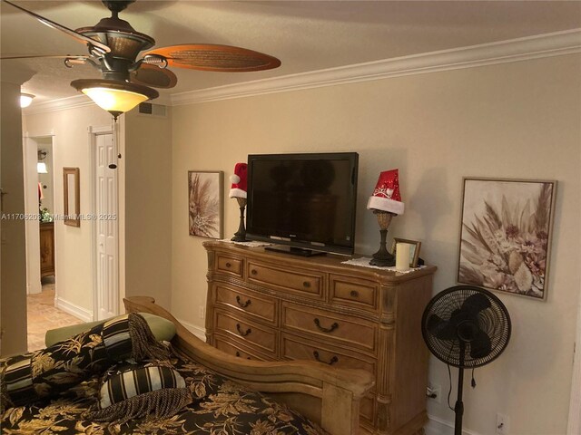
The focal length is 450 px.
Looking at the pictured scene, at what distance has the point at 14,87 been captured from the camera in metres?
3.75

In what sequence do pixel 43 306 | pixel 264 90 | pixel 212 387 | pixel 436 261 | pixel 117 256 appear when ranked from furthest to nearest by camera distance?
pixel 43 306 > pixel 117 256 > pixel 264 90 > pixel 436 261 > pixel 212 387

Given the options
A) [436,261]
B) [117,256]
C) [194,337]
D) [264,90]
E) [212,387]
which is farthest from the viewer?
[117,256]

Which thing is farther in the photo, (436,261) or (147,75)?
(436,261)

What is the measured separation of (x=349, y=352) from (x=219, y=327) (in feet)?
4.36

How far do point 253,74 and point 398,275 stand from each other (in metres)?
2.03

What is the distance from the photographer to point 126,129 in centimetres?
437

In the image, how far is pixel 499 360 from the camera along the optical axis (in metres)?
2.68

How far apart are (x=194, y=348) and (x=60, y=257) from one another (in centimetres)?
422

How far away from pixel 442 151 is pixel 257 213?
4.85ft

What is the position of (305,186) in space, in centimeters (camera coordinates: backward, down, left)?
(-323, -22, -11)

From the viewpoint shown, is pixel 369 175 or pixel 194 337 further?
pixel 369 175

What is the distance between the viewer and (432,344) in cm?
256

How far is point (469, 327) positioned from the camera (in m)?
2.47

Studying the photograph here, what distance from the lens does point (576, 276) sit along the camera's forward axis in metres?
2.41

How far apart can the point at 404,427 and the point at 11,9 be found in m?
3.13

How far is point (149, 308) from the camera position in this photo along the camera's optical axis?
8.46ft

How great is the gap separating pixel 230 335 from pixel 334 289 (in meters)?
1.19

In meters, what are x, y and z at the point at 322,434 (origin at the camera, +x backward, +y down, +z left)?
(-1.77, 0.86, -0.13)

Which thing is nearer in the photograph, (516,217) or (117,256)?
(516,217)

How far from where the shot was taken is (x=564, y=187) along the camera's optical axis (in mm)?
2436

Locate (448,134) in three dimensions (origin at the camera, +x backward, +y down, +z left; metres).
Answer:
(-2.84, -0.52, -1.00)

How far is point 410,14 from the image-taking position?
216 centimetres
